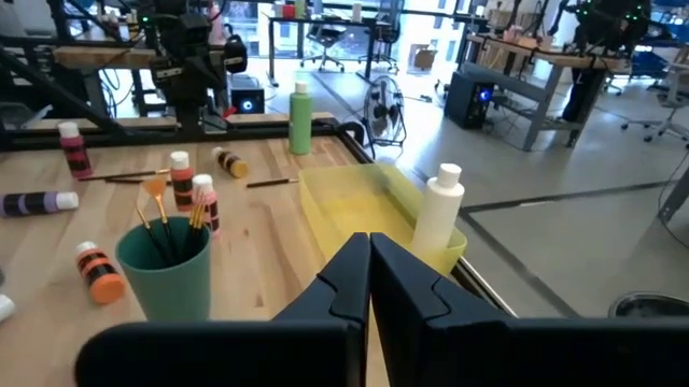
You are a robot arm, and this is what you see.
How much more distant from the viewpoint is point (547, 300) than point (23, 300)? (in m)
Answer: 1.22 metres
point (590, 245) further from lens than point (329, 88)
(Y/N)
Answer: N
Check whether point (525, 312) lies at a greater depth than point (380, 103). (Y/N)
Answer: N
